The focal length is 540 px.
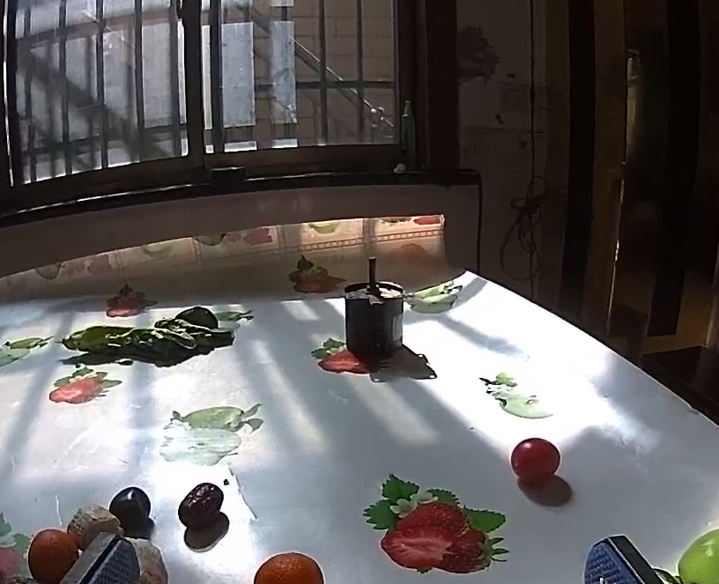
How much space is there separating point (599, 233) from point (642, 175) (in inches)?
8.00

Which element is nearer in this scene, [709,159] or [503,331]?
[503,331]

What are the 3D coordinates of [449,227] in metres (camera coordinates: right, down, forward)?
(0.256, -0.187, 1.529)

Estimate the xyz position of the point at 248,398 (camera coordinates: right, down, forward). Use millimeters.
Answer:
(-93, 88, 439)

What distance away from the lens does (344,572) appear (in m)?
0.247

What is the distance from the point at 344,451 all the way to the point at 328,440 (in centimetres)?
1.8

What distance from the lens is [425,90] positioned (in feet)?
4.676

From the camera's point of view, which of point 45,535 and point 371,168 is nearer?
point 45,535

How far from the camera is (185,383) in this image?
1.530ft

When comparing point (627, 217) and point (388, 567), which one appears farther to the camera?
point (627, 217)

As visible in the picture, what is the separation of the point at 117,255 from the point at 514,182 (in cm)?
115.7

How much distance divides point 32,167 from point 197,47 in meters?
0.589

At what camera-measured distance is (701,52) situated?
1.163 metres

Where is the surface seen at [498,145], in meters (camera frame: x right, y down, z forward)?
(0.397, -0.433, 1.500)

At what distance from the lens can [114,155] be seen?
1.412 meters

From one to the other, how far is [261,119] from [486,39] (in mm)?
677

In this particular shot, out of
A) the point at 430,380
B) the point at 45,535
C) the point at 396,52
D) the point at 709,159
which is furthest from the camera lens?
the point at 396,52

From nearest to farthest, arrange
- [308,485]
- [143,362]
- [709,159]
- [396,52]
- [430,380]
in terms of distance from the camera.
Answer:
[308,485] → [430,380] → [143,362] → [709,159] → [396,52]

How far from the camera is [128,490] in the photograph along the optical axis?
284 mm

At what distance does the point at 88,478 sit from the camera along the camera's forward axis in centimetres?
32.2

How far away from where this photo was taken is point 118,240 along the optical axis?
4.312 feet

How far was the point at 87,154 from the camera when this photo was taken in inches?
54.75

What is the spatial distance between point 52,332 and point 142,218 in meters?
0.750
